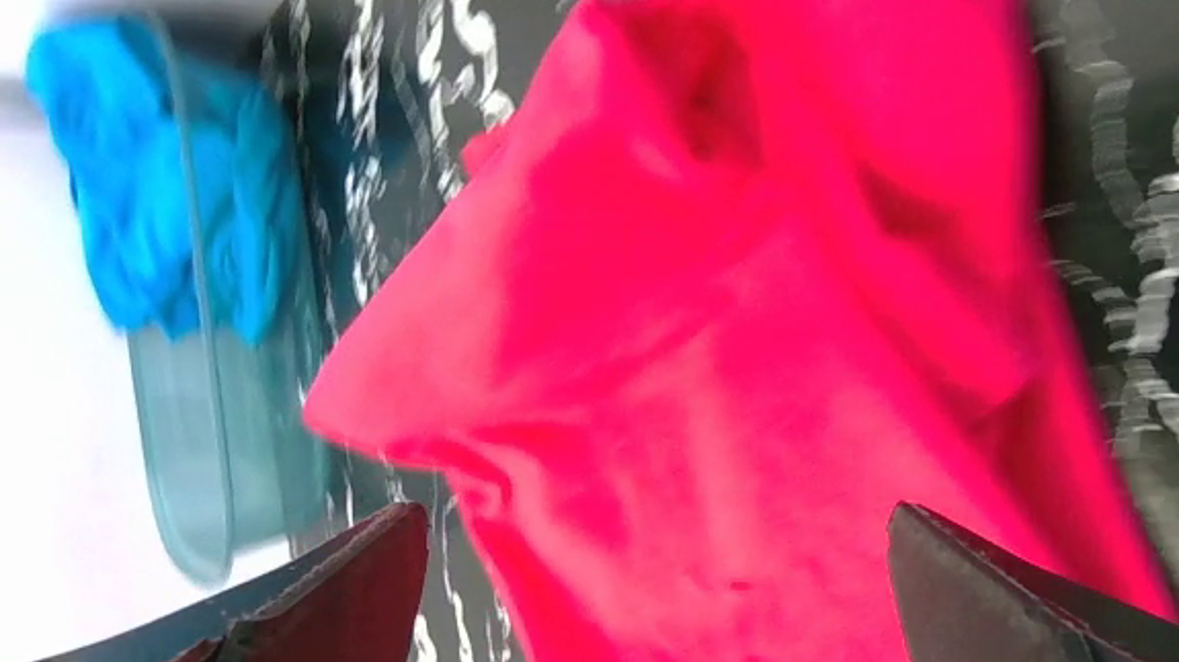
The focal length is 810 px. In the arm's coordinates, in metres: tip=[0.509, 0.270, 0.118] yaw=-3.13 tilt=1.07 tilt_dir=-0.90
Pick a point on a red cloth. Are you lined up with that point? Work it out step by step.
Red cloth: pixel (730, 306)
Where the gripper would land if lowered straight down: (858, 480)
Offset right in the picture ≈ -0.034 m
Offset up in the picture ≈ 0.041 m
Picture right, in the arm's axes = (cos(yaw), sin(yaw)) = (cos(-3.13), sin(-3.13)) = (-1.000, -0.012)
Picture up, in the arm's axes = (-sin(yaw), cos(yaw)) = (0.012, -1.000)
Move = offset right × picture right + offset up × picture up = -0.034 × (-1.000, -0.012) + 0.041 × (0.012, -1.000) = (0.034, -0.041) m
Target = tip + move = (0.509, 0.270) + (0.034, -0.041) = (0.543, 0.229) m
Length of the move = √(0.034² + (-0.041)²) = 0.053 m
Lined up (within 0.02 m)? 0.053 ≥ 0.02, so no
